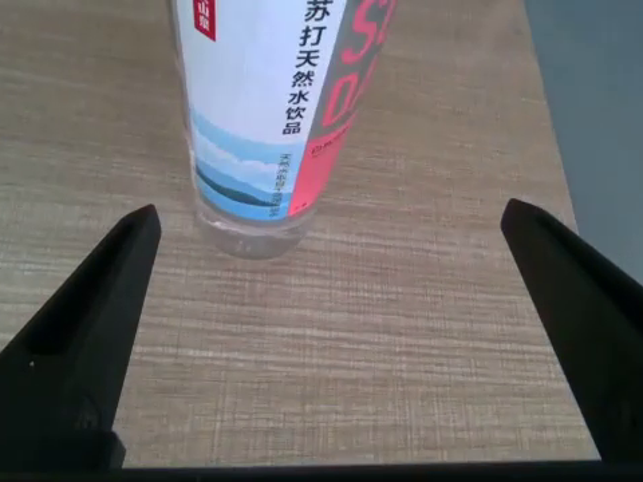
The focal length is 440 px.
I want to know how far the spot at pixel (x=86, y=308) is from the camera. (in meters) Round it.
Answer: 0.08
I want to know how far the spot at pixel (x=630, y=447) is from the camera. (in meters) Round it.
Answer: 0.08
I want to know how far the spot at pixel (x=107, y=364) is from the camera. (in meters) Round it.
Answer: 0.08
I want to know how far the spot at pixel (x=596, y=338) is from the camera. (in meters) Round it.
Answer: 0.09
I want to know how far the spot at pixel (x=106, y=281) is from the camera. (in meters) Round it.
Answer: 0.09
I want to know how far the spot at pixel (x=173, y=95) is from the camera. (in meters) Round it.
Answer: 0.24
